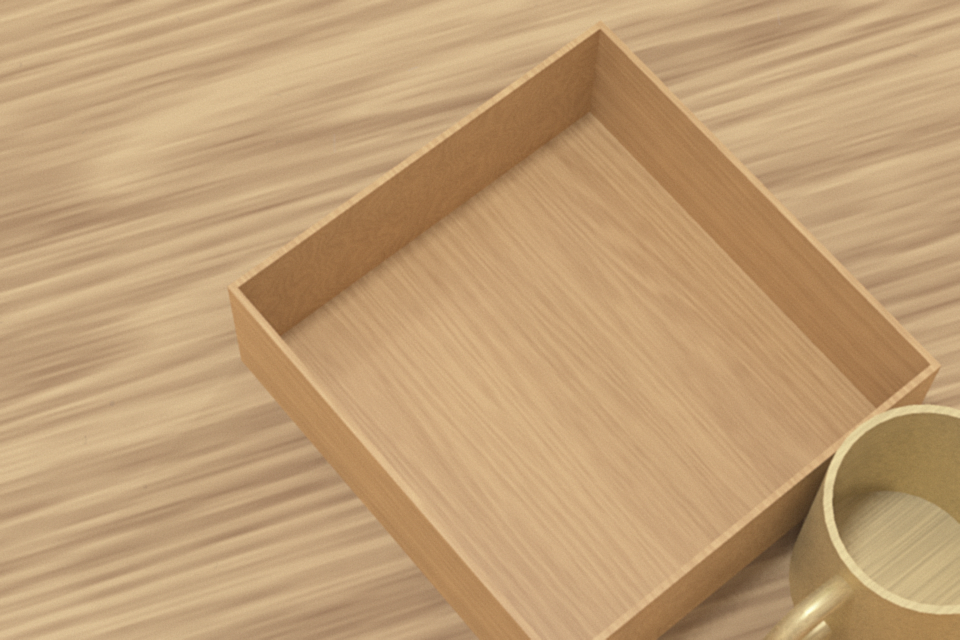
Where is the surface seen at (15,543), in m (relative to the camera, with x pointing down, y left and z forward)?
(0.086, 0.178, 0.872)

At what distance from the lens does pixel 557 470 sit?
886 millimetres

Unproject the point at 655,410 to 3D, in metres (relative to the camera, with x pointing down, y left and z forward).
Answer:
(0.036, -0.069, 0.897)

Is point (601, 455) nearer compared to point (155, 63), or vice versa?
point (601, 455)

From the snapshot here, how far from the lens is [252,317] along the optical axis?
84.0cm

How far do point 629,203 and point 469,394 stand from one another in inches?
4.25

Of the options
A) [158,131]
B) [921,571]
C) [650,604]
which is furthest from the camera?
[158,131]

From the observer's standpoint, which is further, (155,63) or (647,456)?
(155,63)

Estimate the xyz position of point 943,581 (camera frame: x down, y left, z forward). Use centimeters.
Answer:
(10.0, -17.7, 86.9)

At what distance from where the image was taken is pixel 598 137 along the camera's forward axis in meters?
0.947

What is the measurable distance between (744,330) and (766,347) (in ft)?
0.037

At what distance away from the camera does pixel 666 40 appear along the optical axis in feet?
3.186

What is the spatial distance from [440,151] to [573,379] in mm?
106

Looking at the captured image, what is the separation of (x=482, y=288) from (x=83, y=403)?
165mm

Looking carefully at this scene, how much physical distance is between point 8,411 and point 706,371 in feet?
0.907

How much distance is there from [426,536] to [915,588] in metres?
0.192

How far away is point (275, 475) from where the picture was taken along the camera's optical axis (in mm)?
886

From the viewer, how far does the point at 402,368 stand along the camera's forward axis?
902 millimetres

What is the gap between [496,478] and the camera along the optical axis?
88.4 centimetres

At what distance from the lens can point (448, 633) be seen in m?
0.861

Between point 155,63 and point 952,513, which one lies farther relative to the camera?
point 155,63

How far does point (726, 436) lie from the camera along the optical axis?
89.3cm

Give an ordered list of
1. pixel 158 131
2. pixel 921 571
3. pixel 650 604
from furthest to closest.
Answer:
1. pixel 158 131
2. pixel 921 571
3. pixel 650 604
